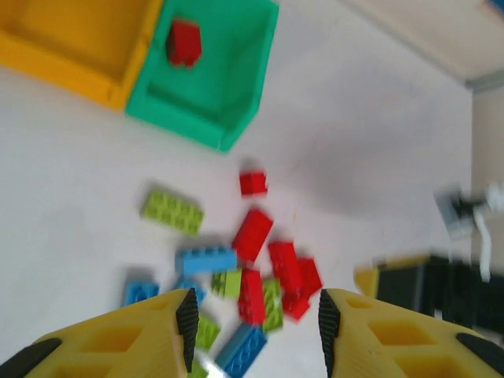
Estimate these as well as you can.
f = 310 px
Answer true or false: in the wrist camera view, the gripper is to the right of the light blue lego seen at (x=138, y=290). Answer: True
Suppose the robot spins its wrist half a turn around the camera's viewing axis. Would the blue brick seen at (x=235, y=358) then appear right or left of the light blue lego seen at (x=138, y=290)? Answer: Left
Suppose the image is a map with north at the bottom. Is the blue brick seen at (x=235, y=358) north of the light blue lego seen at (x=138, y=290)? Answer: Yes
